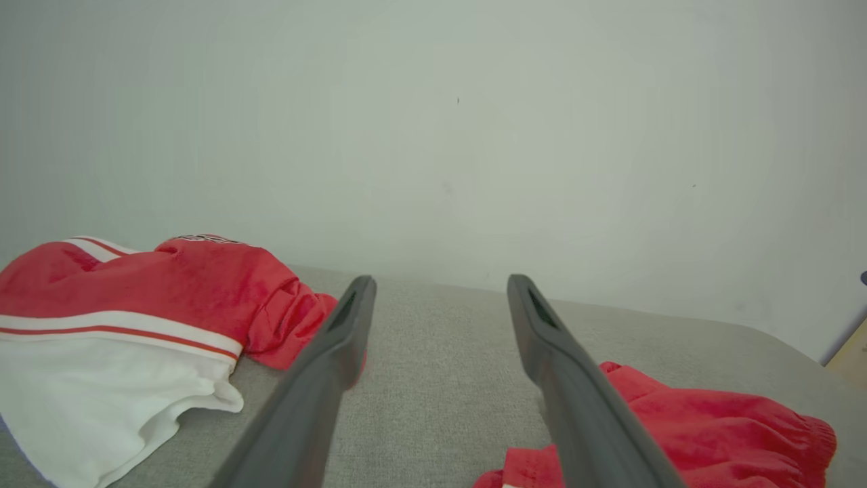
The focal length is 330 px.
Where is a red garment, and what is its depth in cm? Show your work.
Pixel: (203, 297)
Edge pixels: (162, 345), (173, 238)
Span in the image = √((173 - 162)² + (345 - 238)²) = 108 px
Physical span ≈ 7.1 cm
Depth = focal length × physical span / span in the image = 330 × 7.1 / 108 = 21.7 cm
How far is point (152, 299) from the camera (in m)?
0.20
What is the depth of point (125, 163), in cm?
55.3
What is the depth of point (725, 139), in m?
0.67
